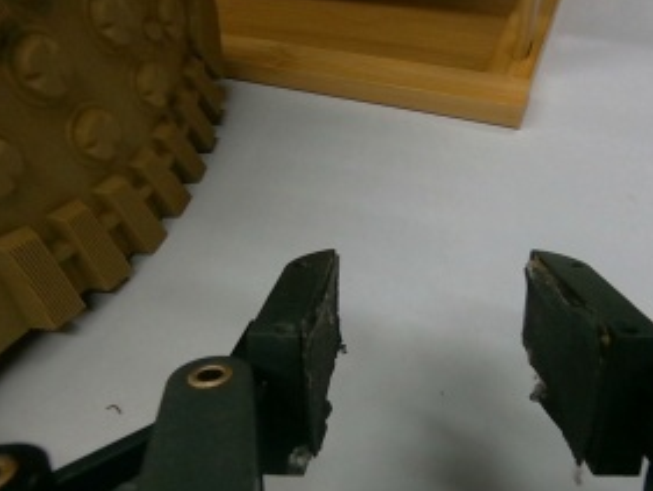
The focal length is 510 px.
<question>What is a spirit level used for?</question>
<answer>A spirit level is used to check whether a surface is perfectly horizontal or vertical.</answer>
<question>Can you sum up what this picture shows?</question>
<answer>It shows my open dark gripper over a white surface, with a chunky ridged brown object and part of a wooden item beyond it.</answer>
<question>For this image, determine the depth of the point at <426, 184>. Use cm.</question>
<answer>18.1</answer>
<question>Estimate the camera's range to the point at <12, 154>. Use cm.</question>
<answer>12.3</answer>
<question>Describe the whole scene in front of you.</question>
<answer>My two dark gripper fingers, with worn and frayed pads, are open above a plain white surface. At the upper left is a brownish-yellow object with chunky ridged blocks along its edge and round bumps on its face. Beside it at the top is part of a light wooden item with a raised edge.</answer>
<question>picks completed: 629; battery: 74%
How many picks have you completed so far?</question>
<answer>I have completed 629 picks.</answer>
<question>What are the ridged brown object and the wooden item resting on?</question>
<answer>A white surface</answer>
